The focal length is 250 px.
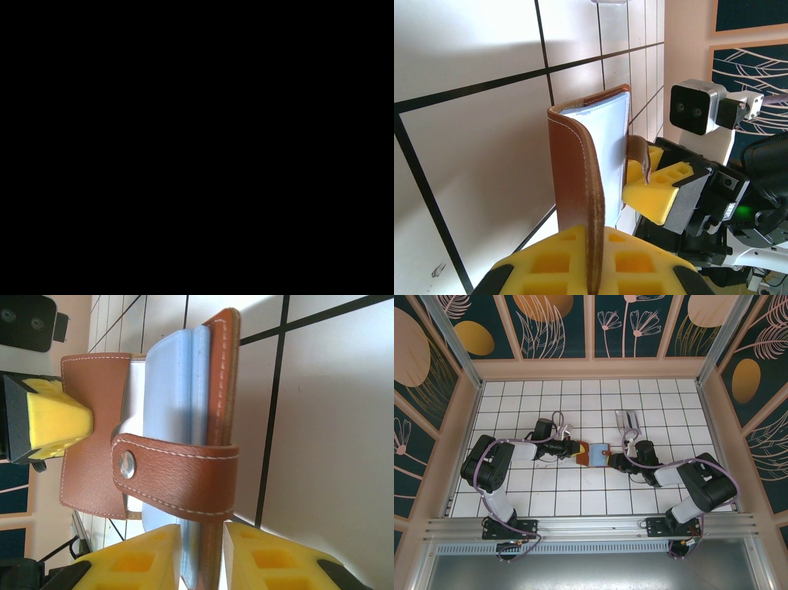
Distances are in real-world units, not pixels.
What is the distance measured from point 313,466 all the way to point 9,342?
8.44 inches

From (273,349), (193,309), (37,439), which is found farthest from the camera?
(193,309)

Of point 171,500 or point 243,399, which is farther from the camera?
point 243,399

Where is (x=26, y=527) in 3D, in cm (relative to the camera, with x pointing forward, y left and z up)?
(64.3, 45.5, -22.6)

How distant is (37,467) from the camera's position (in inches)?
8.81

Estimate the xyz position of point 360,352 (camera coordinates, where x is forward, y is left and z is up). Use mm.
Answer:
(87, -59, 32)

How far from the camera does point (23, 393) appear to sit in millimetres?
147

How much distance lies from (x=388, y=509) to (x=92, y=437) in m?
0.150

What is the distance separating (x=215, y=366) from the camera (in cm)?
7.6

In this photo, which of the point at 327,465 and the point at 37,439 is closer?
the point at 327,465

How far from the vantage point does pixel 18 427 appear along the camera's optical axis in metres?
0.154

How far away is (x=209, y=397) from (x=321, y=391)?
0.052m

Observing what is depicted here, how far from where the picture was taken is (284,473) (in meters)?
0.111

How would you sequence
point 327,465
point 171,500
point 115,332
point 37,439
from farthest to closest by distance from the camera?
point 115,332 → point 37,439 → point 327,465 → point 171,500

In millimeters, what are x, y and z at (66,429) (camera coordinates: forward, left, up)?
(148, 79, 8)

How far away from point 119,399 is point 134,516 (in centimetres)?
7.4

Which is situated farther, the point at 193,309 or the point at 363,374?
the point at 193,309

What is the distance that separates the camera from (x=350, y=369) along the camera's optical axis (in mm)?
90

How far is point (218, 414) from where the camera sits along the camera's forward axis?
0.076 m

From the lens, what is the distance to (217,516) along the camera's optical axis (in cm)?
7.1

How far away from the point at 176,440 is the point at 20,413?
123 millimetres

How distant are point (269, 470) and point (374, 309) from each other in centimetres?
7.4

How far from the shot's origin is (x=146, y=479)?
0.079 metres
